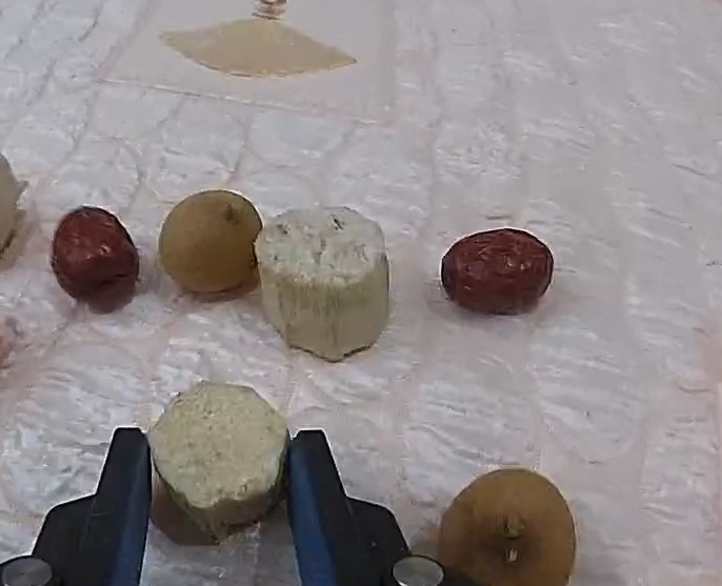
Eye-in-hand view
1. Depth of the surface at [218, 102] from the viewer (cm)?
The surface at [218, 102] sits about 20.7 centimetres away.
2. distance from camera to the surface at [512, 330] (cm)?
Maybe 15.8 centimetres.
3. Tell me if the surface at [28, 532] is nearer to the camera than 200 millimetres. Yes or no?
Yes
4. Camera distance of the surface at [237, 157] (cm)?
19.0 centimetres, roughly.
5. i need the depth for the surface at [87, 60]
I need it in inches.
Roughly 8.7 inches from the viewpoint.
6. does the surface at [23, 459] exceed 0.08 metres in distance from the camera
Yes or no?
Yes
